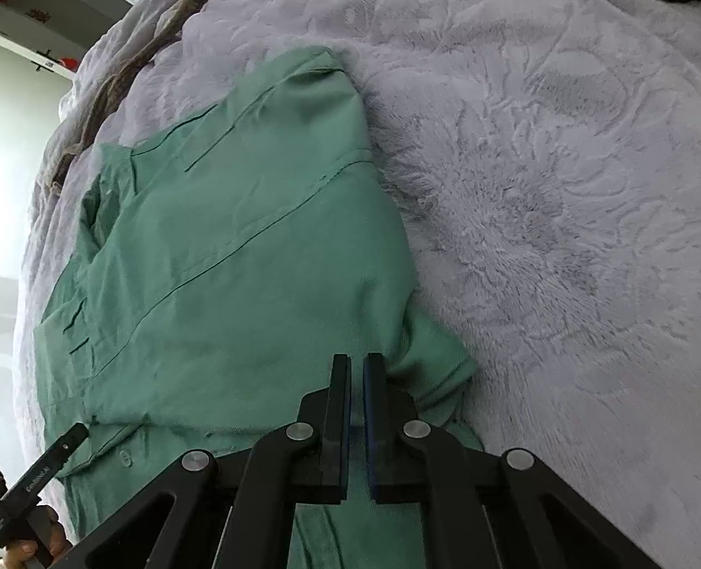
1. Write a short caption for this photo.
Gripper above a green garment
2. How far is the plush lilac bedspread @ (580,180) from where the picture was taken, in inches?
4.3 in
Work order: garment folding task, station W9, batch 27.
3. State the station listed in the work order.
W9
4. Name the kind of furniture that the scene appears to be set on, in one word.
Bed
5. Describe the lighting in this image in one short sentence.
The light is soft and rather dim, with a brighter area at the left edge.
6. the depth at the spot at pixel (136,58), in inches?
14.4 in
